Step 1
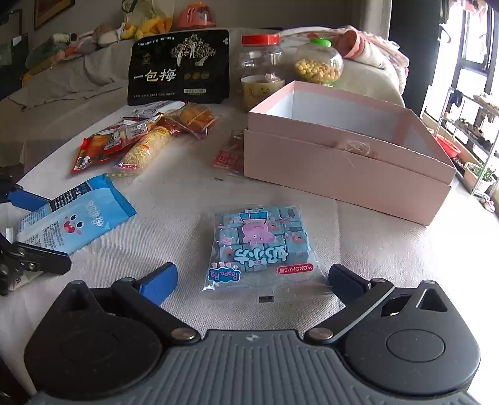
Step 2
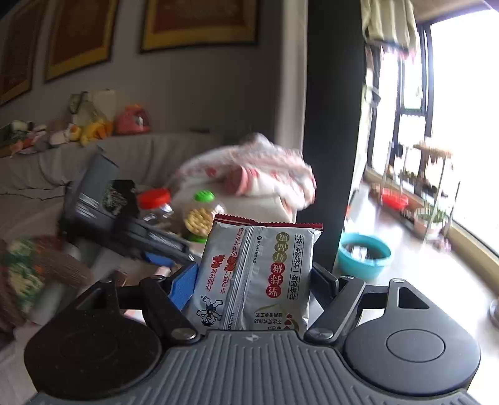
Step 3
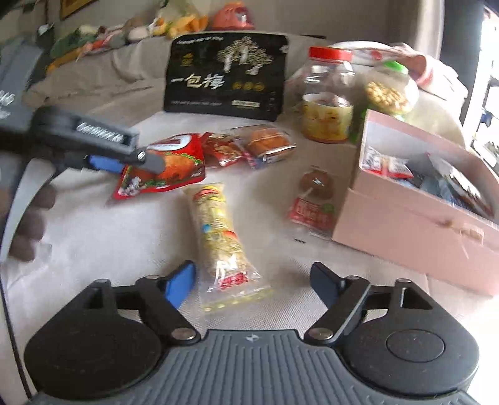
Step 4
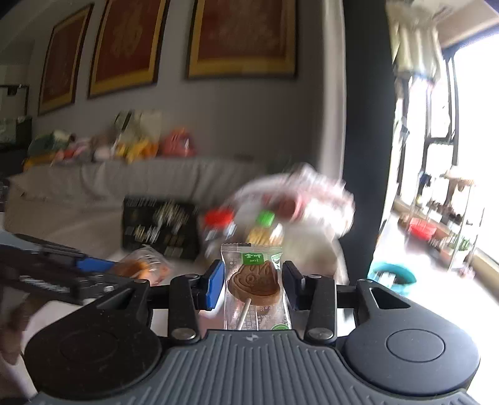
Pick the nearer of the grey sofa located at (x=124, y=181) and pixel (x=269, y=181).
Pixel (x=269, y=181)
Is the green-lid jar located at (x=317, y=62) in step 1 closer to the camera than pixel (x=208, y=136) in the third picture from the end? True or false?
True
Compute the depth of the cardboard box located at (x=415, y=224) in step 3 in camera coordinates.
5.4 in
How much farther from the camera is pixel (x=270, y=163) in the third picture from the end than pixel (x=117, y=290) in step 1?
18.2 in
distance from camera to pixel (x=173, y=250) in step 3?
6.8 in
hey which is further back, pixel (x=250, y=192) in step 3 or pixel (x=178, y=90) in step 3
Pixel (x=178, y=90) in step 3
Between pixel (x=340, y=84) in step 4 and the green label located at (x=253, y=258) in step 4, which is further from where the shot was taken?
Pixel (x=340, y=84) in step 4
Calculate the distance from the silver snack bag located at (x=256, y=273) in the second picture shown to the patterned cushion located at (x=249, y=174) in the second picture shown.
14.3 in
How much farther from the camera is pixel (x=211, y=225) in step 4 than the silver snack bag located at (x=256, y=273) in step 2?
15.0 in
